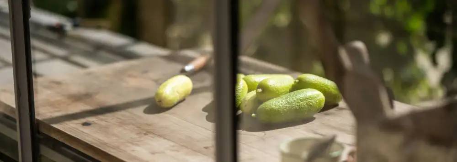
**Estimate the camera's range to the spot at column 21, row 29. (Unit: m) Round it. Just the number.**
1.8

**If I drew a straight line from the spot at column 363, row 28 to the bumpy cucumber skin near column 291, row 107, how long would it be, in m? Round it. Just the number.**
0.3

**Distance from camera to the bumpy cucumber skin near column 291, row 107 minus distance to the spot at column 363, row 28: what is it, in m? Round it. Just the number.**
0.3

